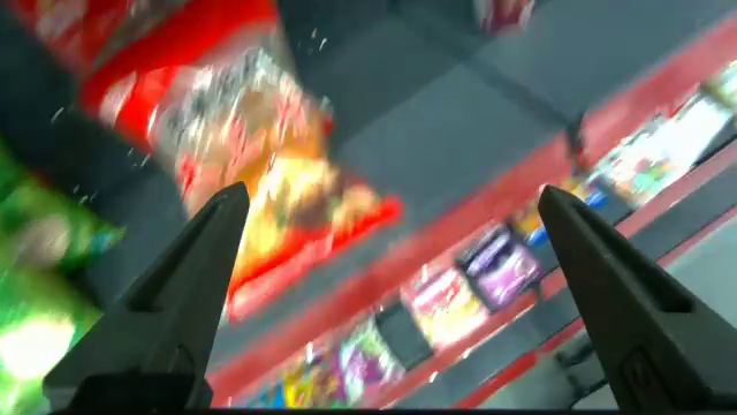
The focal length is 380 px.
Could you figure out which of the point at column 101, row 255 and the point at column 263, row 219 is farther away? The point at column 101, row 255.
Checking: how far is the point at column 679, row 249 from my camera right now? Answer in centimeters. Around 100.1 cm.
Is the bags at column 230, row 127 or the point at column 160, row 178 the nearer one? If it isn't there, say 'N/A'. The bags at column 230, row 127.
